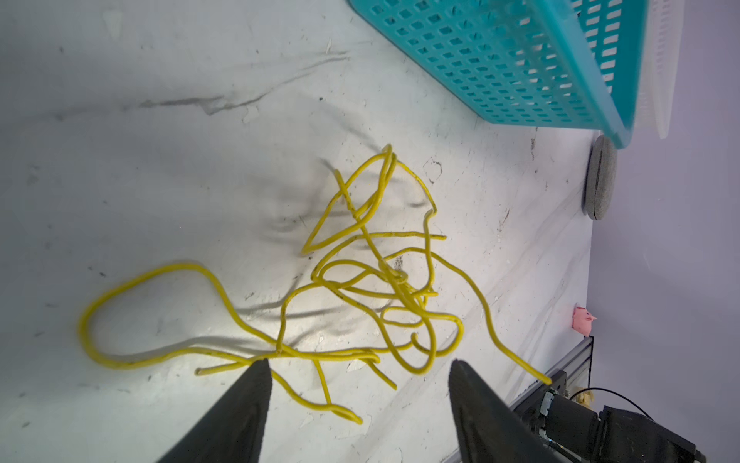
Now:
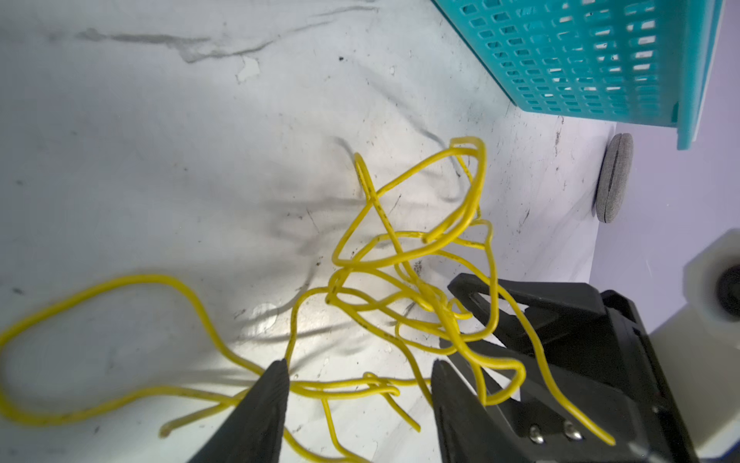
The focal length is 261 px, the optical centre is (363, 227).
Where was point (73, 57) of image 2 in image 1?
[137, 119]
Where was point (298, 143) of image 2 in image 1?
[289, 165]
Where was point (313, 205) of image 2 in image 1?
[304, 211]
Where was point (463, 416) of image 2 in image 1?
on the gripper
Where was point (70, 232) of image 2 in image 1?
[134, 234]
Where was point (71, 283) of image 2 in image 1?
[135, 269]
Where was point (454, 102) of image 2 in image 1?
[422, 122]
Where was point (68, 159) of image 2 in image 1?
[133, 186]
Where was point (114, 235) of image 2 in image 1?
[162, 236]
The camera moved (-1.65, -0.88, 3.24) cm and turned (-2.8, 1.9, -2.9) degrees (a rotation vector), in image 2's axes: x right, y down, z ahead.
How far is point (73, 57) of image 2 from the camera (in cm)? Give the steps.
In image 1: (137, 119)
Lens distortion: small, but non-square pixels can throw off triangulation
Depth: about 7.0 cm
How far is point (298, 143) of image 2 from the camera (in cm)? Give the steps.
In image 1: (289, 165)
Lens distortion: small
With the camera's turn undone = (289, 165) rotated by (2.8, -1.9, 2.9) degrees = (282, 147)
Shift in x = 282 - 298 = -16 px
Pixels from centre = 282 - 363 = -81 px
Depth = (focal length * move right - pixels from centre * move ahead) / shift = (261 * (-1.65) - (-81) * 3.24) / (-16) = (-430.65 - (-262.44)) / (-16) = -168.21 / (-16) = 10.5 cm
